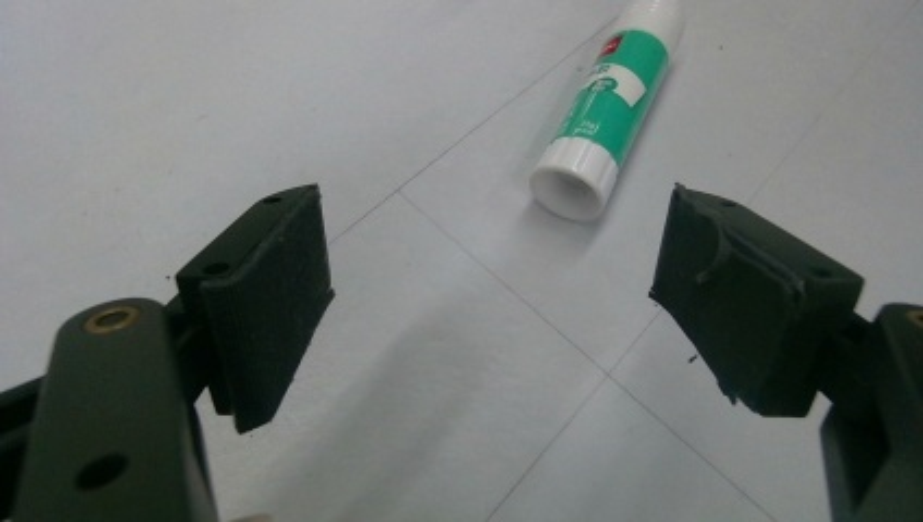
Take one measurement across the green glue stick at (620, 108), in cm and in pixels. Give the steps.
Real size: about 2.2 cm
Endpoints: (582, 89), (642, 119)
Size in pixels = sqrt((642 - 582)^2 + (119 - 89)^2) = 67 px
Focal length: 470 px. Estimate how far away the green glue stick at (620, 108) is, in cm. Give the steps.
Depth = focal length * real size / size in pixels = 470 * 2.2 / 67 = 15.4 cm
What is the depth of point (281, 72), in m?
0.193
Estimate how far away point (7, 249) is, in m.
0.156
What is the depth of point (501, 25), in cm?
20.5
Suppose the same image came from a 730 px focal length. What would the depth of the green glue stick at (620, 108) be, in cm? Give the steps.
Depth = focal length * real size / size in pixels = 730 * 2.2 / 67 = 24.0 cm
